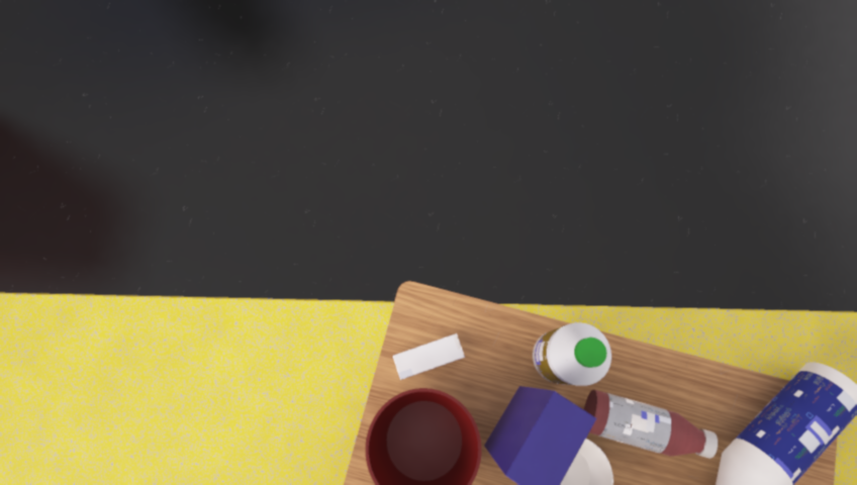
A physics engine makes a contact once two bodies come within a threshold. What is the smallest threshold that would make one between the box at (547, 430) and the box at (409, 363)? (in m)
roughly 0.076 m
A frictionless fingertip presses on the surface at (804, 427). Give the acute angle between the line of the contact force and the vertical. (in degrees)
roughly 14 deg
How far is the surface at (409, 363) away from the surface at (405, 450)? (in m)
roughly 0.103 m
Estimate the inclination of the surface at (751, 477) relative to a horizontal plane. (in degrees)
roughly 34 deg
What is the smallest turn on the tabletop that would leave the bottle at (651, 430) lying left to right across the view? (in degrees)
roughly 16 deg
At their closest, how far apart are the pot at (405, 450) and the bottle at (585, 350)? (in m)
roughly 0.101 m
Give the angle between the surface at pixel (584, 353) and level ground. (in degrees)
roughly 1 deg
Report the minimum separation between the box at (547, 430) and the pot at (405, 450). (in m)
roughly 0.010 m
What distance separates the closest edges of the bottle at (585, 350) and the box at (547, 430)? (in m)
roughly 0.025 m
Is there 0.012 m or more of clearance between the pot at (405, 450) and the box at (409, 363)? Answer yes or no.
yes
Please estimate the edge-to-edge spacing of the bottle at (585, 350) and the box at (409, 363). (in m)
roughly 0.087 m
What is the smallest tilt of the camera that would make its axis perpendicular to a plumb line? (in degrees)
roughly 76 deg
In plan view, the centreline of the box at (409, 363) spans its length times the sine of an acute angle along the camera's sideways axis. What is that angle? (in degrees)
roughly 73 deg
